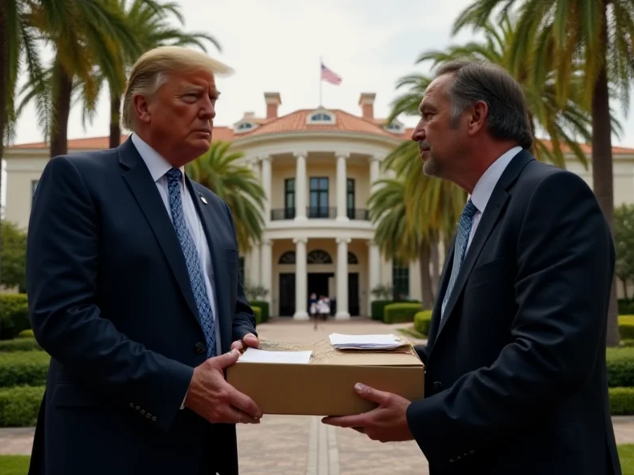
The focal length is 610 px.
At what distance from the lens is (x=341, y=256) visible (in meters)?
40.3

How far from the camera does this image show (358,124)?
43561 millimetres

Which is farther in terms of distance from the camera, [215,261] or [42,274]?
[215,261]

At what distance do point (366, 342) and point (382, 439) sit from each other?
336mm

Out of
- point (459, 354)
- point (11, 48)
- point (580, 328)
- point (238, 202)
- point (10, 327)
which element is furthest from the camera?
point (238, 202)

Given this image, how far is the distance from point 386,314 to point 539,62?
907 inches

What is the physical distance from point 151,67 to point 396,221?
92.4ft

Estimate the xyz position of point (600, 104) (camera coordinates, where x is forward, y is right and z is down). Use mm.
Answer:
(12887, 5961, -2794)

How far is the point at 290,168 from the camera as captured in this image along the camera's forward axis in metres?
44.6

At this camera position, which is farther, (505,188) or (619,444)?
(619,444)

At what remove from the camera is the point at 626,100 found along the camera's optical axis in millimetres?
13199

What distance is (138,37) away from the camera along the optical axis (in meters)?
14.1

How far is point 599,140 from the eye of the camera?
502 inches

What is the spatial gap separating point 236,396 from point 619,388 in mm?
9614

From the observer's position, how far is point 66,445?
2.04m

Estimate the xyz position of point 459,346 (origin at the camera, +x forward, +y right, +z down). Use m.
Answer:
(2.08, 0.48, 0.37)

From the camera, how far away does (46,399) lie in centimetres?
217

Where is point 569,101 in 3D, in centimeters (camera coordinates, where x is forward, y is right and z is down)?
(1765, 726, -392)

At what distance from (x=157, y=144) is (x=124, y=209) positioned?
1.12 feet

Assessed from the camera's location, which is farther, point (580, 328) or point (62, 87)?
point (62, 87)

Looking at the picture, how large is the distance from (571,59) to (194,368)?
1205cm

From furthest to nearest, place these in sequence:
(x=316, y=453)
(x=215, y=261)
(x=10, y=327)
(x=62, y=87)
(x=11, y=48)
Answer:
1. (x=10, y=327)
2. (x=62, y=87)
3. (x=11, y=48)
4. (x=316, y=453)
5. (x=215, y=261)

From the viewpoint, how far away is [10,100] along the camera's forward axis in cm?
1161
